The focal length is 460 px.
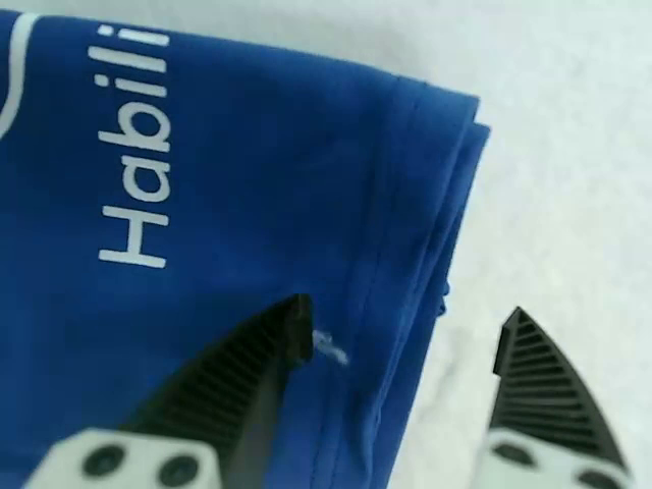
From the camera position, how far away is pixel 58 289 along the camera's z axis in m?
0.134

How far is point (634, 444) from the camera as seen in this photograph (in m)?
0.168

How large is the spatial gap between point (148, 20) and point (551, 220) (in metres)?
0.137

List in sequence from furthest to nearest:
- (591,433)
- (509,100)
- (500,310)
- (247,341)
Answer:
1. (500,310)
2. (509,100)
3. (247,341)
4. (591,433)

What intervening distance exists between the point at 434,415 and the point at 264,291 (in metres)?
0.083

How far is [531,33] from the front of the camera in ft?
0.422

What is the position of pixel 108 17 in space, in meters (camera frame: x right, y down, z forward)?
(-0.068, -0.068, 0.137)

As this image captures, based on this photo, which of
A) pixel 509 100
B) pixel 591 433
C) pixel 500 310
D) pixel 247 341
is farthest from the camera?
pixel 500 310

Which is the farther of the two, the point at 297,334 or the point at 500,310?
the point at 500,310

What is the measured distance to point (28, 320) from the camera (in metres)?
0.135

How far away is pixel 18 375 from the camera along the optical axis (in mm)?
138

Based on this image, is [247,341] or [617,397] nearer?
[247,341]

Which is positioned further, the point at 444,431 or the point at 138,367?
the point at 444,431

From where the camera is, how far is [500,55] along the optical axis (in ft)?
0.430

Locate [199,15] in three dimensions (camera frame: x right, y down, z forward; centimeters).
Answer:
(-4.0, -6.6, 13.4)

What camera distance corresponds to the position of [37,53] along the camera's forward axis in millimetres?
114

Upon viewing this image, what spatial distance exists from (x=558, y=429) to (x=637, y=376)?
10.2 cm

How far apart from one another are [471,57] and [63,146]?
0.115 metres

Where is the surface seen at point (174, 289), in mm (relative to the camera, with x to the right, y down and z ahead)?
(-47, 13, 135)

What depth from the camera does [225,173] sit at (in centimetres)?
12.6

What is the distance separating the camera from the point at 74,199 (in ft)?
0.420

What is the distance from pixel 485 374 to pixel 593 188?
0.072m
